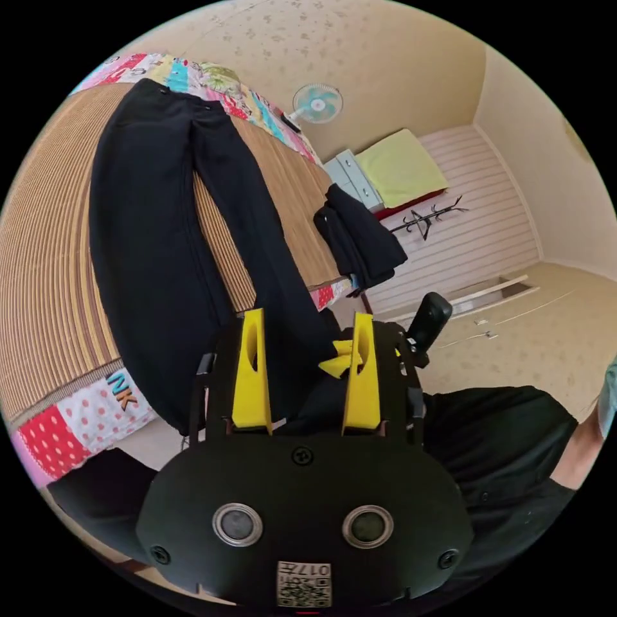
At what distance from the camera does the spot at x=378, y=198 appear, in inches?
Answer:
Around 77.6 inches.
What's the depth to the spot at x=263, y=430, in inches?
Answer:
Around 2.4 inches.
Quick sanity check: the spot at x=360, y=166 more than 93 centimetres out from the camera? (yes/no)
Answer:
Yes.
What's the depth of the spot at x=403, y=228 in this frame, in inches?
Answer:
Around 88.8 inches.
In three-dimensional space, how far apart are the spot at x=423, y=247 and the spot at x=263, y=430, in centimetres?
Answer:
Around 288.7 centimetres.
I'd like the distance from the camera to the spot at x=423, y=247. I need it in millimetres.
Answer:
Around 2231 millimetres.
